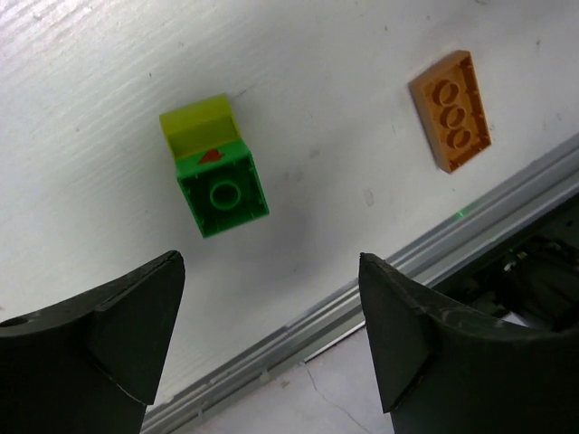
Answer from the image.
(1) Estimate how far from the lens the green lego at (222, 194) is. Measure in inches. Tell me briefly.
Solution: I'd estimate 6.2 in.
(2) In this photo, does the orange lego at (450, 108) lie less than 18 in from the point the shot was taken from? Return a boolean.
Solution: True
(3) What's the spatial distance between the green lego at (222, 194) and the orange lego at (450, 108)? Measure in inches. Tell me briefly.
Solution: Roughly 5.5 in in a straight line.
